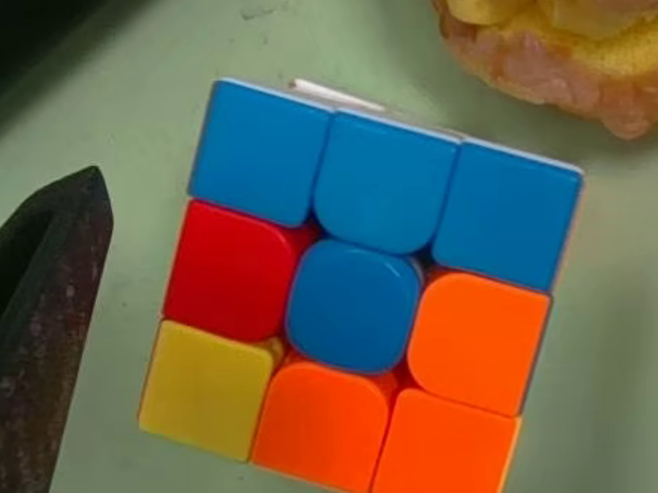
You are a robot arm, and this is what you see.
* **distance from camera to the puzzle cube at pixel (361, 298):** 5.5 inches
